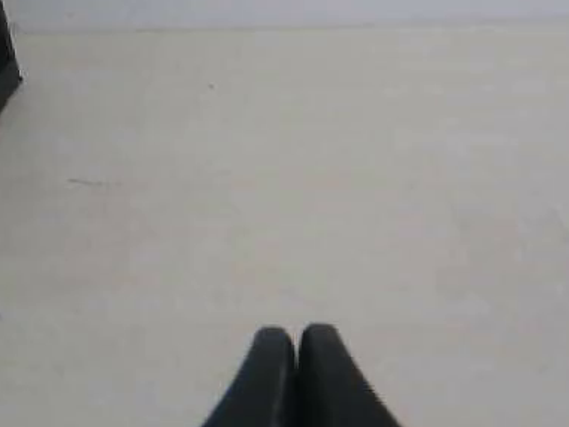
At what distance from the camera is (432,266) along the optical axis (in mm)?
405

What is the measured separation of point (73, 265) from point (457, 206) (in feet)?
0.744

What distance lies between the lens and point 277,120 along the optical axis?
1.752 feet

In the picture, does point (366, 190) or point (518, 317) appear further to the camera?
point (366, 190)

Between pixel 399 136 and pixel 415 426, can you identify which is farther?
pixel 399 136

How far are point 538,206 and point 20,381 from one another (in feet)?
0.997

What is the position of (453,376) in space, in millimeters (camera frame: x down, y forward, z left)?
(76, 344, -78)

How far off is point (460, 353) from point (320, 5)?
39.9 cm

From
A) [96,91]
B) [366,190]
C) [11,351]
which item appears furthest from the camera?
[96,91]

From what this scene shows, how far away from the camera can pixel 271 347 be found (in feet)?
0.352

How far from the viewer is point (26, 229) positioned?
43.7 cm

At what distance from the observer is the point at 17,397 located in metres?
0.339

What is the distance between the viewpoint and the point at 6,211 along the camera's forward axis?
0.452 m

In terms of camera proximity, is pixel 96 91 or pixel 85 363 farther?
pixel 96 91

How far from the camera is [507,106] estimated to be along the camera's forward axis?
54.5 cm

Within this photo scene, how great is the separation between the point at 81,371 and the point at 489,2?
0.491 metres

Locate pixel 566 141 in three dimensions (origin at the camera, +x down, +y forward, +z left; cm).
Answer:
(-5.0, 50.6, -19.6)

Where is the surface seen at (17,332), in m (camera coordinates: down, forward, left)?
(0.058, 0.372, 0.132)

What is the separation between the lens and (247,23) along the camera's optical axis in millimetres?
667

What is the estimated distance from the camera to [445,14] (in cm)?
66.3

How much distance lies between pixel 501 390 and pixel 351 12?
0.419 m

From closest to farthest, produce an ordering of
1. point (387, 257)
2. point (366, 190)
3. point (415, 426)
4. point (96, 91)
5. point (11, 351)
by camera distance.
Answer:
point (415, 426), point (11, 351), point (387, 257), point (366, 190), point (96, 91)

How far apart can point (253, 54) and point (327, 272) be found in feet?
0.928
